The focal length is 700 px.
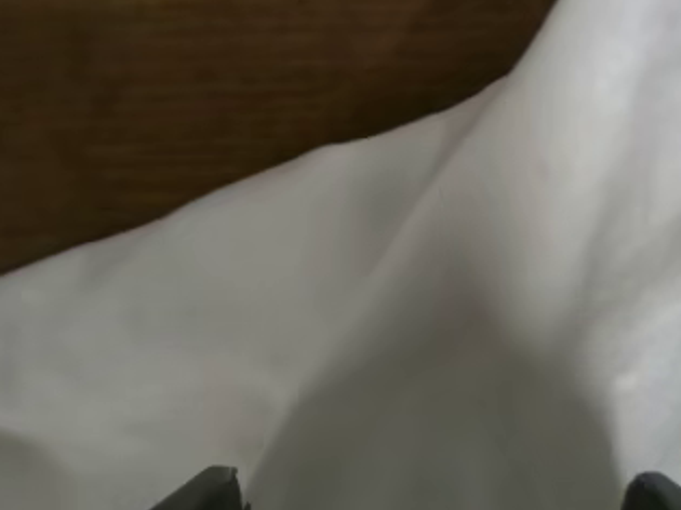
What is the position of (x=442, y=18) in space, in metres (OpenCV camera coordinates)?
(0.020, -0.045, 0.131)

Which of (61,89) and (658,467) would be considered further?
(61,89)

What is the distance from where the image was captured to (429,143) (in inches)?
4.89

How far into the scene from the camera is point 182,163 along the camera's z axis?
0.143 metres

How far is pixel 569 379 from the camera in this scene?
10.9cm

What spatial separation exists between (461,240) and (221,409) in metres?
0.053

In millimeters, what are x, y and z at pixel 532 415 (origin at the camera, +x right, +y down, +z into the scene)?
(31, 26, 111)

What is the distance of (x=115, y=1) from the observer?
148 millimetres

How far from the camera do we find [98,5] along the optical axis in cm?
14.9

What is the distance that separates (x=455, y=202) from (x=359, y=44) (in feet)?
0.130

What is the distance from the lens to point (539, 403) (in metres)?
0.110

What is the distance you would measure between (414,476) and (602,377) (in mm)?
34

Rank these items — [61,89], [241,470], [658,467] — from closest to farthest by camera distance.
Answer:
1. [658,467]
2. [241,470]
3. [61,89]

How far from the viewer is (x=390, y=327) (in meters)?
0.120

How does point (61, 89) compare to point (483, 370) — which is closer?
point (483, 370)

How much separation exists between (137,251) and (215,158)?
0.024m

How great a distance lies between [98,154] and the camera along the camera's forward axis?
148mm

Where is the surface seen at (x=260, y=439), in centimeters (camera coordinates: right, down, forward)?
(-1.4, 3.3, 12.6)

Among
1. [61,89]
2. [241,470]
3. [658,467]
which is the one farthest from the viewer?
[61,89]

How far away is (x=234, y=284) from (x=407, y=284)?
33 mm

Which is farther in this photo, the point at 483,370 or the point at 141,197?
the point at 141,197

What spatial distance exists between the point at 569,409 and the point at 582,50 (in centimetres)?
5.8

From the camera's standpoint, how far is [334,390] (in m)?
0.122
